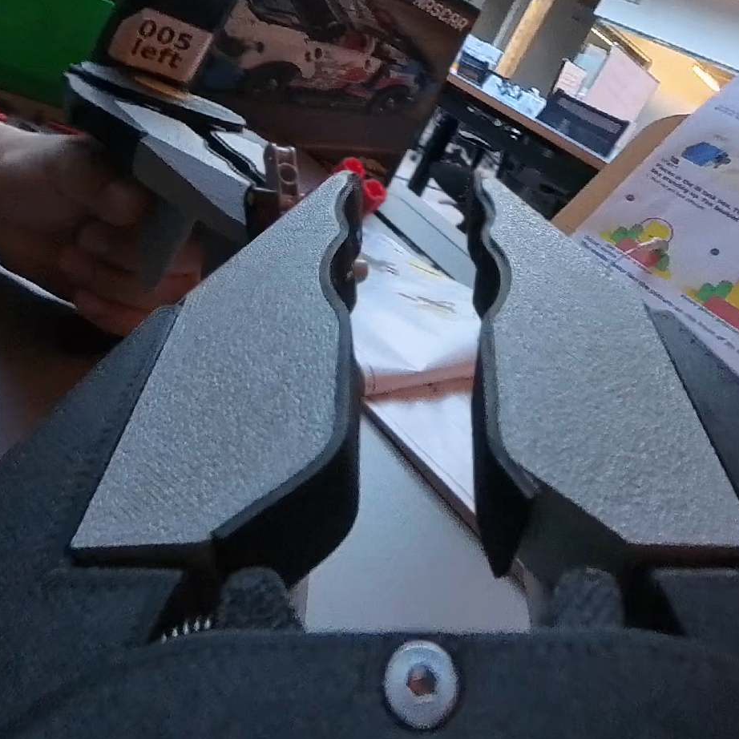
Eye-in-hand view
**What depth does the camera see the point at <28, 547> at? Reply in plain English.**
71 millimetres.

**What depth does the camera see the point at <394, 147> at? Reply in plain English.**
813 millimetres.

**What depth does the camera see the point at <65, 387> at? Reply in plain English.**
293 millimetres.

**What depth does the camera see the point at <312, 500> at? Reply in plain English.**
74 millimetres.

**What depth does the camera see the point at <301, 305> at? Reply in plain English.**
96 millimetres.

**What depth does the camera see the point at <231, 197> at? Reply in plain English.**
205 millimetres.

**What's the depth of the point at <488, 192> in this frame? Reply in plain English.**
Close to 118 millimetres.

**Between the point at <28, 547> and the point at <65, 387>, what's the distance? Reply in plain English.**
Best guess: 242 millimetres.

